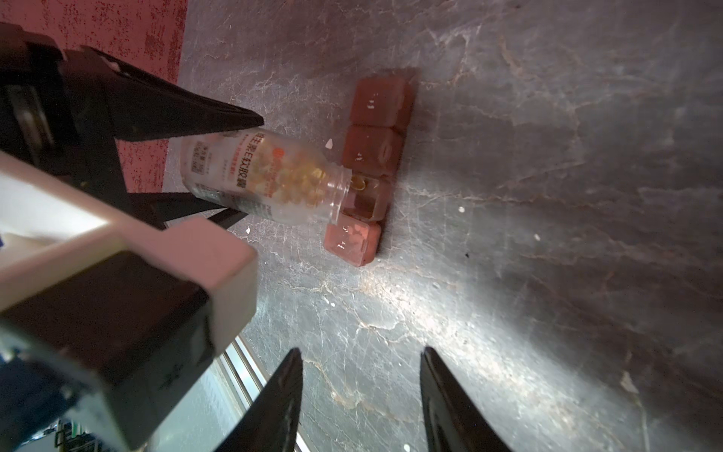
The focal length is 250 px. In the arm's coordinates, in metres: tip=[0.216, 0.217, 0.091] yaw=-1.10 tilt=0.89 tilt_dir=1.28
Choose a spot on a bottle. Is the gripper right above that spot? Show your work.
Bottle: pixel (257, 171)
Going straight down, the gripper lands at: (442, 319)
Gap right in the image ≈ -0.064 m
Gap up in the image ≈ 0.079 m
Image right, in the arm's axes = (cos(yaw), sin(yaw)) = (cos(-1.10), sin(-1.10)) = (0.454, -0.891)
Image up, in the arm's axes = (-sin(yaw), cos(yaw)) = (0.891, 0.454)
Move = gap right · image right + gap up · image up = -0.064 · (0.454, -0.891) + 0.079 · (0.891, 0.454) = (0.041, 0.093) m
Goal = tip + move = (0.216, 0.217) + (0.041, 0.093) = (0.257, 0.310) m
Length of the move = √(0.041² + 0.093²) = 0.102 m
Lined up (within 0.02 m)? 0.102 ≥ 0.02, so no
